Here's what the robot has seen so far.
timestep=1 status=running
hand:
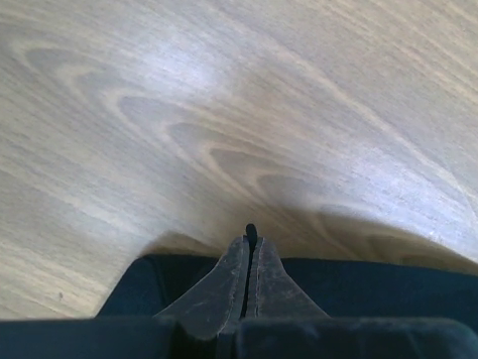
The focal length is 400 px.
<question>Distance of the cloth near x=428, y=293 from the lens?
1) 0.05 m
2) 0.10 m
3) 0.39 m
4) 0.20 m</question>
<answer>4</answer>
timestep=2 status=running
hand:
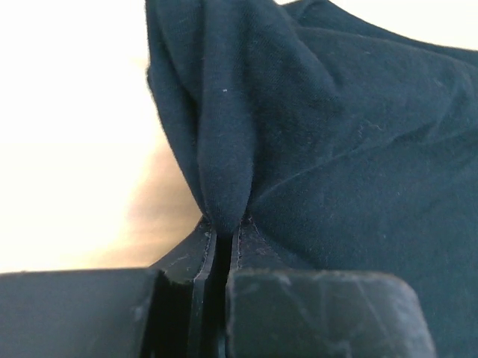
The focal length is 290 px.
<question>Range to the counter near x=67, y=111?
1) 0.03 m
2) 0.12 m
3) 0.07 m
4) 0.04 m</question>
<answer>2</answer>
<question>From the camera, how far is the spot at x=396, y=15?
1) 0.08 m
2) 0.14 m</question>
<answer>2</answer>
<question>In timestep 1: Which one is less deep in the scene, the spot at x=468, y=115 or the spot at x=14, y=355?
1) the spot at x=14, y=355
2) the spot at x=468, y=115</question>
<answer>1</answer>
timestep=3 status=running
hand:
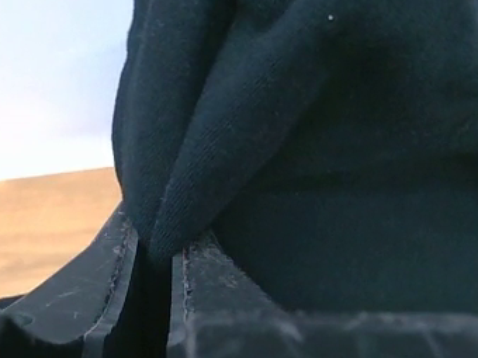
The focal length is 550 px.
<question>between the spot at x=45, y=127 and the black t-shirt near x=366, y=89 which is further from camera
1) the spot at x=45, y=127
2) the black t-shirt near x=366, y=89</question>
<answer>1</answer>
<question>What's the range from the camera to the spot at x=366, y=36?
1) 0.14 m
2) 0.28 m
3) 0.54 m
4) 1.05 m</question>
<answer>1</answer>
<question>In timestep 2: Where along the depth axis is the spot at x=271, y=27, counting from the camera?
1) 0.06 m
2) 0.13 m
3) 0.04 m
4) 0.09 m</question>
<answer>2</answer>
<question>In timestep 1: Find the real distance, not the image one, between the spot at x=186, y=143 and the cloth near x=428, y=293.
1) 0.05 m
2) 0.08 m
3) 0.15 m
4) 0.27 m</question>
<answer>3</answer>
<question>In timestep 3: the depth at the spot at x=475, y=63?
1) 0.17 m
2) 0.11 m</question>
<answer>1</answer>
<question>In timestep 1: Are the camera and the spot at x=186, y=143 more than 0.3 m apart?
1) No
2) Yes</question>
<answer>1</answer>
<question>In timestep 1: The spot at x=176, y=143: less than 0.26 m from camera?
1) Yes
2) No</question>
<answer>1</answer>
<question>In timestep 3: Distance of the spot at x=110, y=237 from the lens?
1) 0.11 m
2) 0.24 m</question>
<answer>1</answer>
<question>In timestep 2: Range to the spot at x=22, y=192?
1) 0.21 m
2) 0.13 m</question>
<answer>2</answer>
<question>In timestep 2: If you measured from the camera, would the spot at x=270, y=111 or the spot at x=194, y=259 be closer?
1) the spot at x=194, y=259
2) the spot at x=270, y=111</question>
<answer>1</answer>
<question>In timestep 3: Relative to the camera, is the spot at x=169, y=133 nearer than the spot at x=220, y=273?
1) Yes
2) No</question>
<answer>2</answer>
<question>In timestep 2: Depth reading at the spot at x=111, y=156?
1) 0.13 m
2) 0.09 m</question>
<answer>1</answer>
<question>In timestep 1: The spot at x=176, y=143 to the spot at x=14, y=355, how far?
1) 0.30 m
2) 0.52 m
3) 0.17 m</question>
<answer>3</answer>
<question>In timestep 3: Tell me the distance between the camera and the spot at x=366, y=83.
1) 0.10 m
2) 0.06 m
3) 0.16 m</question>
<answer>3</answer>
